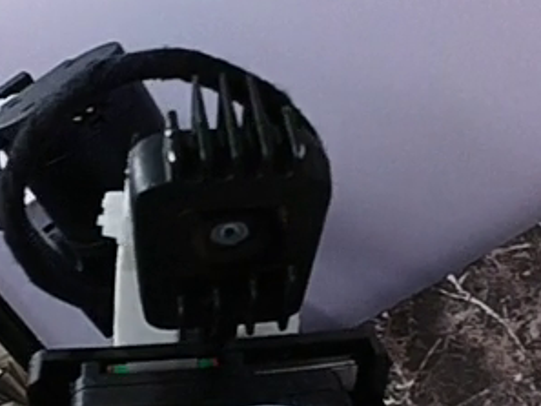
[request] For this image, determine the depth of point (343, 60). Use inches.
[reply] 24.3 inches
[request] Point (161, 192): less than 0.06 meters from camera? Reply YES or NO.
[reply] NO
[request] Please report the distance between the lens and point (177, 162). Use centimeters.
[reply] 10.4 centimeters
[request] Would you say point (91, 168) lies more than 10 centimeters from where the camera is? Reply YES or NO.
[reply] YES
